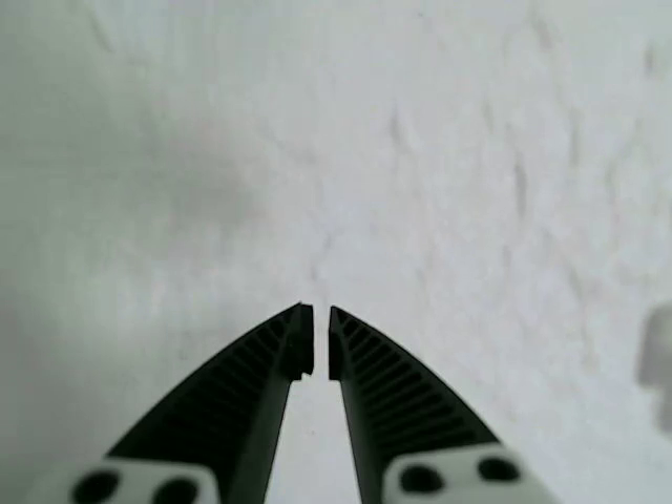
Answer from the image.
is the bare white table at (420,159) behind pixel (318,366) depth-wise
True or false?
False
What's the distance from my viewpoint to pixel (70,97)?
14.9cm
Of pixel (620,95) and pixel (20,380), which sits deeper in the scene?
Pixel (20,380)
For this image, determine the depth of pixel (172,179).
15.5cm
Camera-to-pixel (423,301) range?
16.5cm
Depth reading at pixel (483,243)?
15.8cm
